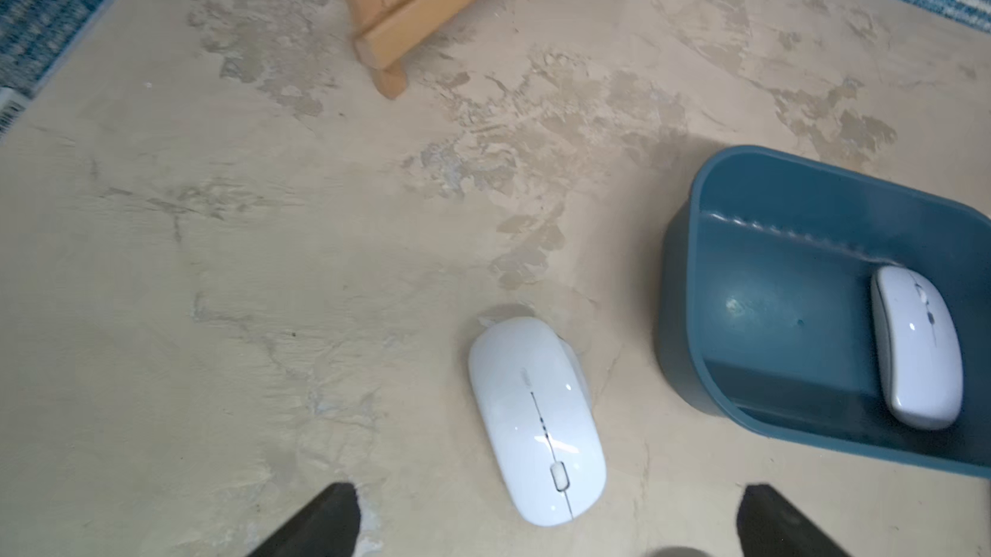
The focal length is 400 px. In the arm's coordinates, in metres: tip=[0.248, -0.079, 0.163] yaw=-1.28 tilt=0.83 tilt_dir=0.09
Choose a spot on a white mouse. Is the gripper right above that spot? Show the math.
White mouse: pixel (917, 341)
Spot straight below the gripper: (502, 460)
Offset right in the image ≈ 0.281 m
Offset up in the image ≈ 0.067 m
Image right, in the arm's axes = (cos(yaw), sin(yaw)) = (cos(-1.28), sin(-1.28)) = (0.287, -0.958)
Image up, in the arm's axes = (-sin(yaw), cos(yaw)) = (0.958, 0.287)
Move = offset right × image right + offset up × image up = 0.281 × (0.287, -0.958) + 0.067 × (0.958, 0.287) = (0.145, -0.250) m
New position = tip + move = (0.248, -0.079) + (0.145, -0.250) = (0.393, -0.329) m
Length of the move = √(0.145² + (-0.250)²) = 0.289 m
Lined up (within 0.02 m)? 0.289 ≥ 0.02, so no
